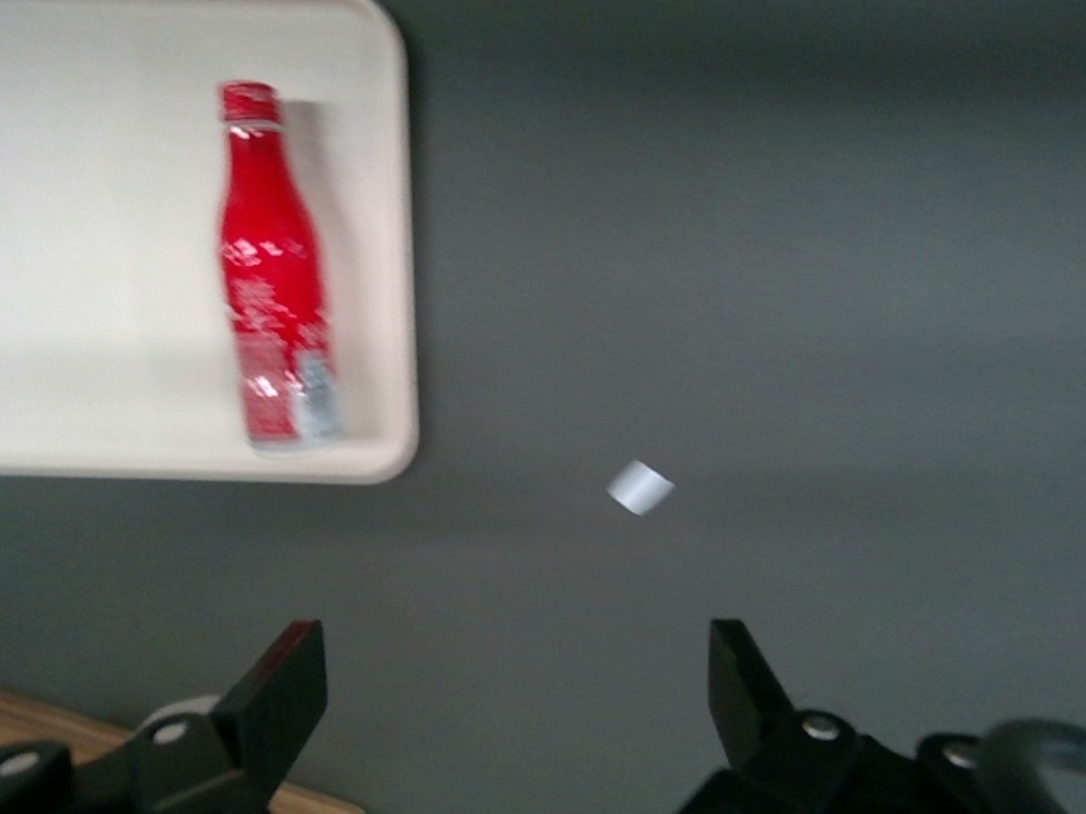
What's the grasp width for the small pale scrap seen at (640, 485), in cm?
Maybe 3.1 cm.
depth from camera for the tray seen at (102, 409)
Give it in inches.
It's 15.5 in away.
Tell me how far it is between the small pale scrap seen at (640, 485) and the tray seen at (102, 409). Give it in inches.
Somewhere around 13.1 in.
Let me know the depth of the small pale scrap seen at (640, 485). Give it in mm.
The small pale scrap seen at (640, 485) sits about 405 mm away.
